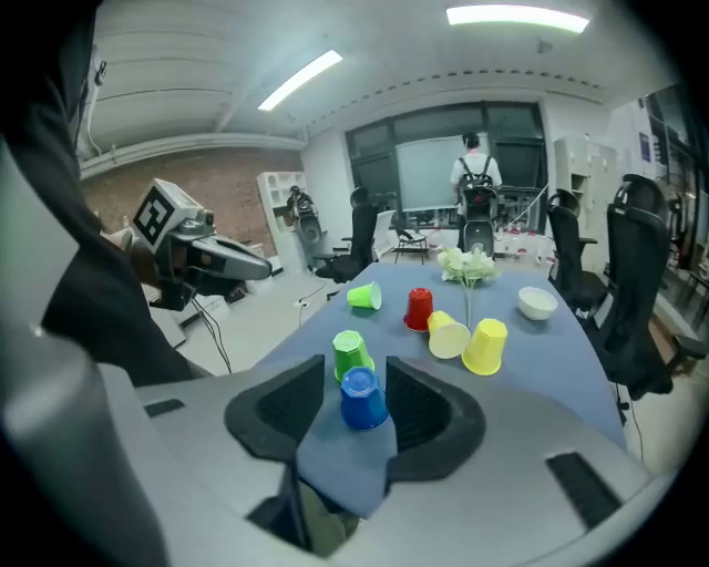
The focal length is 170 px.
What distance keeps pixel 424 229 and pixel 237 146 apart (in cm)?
365.0

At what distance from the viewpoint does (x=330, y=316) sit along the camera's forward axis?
18.10 inches

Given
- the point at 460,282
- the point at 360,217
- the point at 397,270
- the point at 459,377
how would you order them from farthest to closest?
the point at 360,217 → the point at 397,270 → the point at 460,282 → the point at 459,377

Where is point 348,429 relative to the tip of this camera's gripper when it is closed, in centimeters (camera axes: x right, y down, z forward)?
(-0.1, 16.9, 8.7)

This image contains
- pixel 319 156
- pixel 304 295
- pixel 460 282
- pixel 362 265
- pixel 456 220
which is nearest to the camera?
pixel 460 282

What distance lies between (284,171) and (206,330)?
3.25m

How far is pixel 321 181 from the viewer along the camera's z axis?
3.34 metres

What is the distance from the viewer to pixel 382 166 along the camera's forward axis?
9.513 feet

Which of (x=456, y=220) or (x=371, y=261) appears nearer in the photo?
(x=371, y=261)

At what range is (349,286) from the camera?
0.60 meters

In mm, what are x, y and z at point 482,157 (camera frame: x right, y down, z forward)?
(1315, -1217, 1231)

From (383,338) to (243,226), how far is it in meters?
3.17

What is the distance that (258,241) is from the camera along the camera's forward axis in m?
2.85

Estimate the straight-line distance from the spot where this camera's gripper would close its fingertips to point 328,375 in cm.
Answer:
22.8

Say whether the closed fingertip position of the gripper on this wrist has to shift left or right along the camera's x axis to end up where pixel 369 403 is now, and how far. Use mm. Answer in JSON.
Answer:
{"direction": "right", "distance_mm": 26}

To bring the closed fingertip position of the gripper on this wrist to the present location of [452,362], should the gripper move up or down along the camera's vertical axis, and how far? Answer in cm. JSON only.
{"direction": "down", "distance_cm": 10.5}

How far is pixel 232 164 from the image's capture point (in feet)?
7.13

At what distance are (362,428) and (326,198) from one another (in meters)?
3.87

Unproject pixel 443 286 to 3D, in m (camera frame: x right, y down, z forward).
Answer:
(0.289, 0.030, 0.497)

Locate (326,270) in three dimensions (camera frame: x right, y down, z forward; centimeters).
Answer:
(-25.7, -5.8, 154.9)

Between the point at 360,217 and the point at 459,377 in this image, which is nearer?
the point at 459,377

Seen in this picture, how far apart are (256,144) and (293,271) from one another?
252.7 cm

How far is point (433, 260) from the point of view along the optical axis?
2.53 meters

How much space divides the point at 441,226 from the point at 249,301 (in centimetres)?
357.6

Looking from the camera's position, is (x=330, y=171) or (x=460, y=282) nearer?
(x=460, y=282)

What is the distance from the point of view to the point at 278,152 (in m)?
2.82

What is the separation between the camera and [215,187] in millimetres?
2052
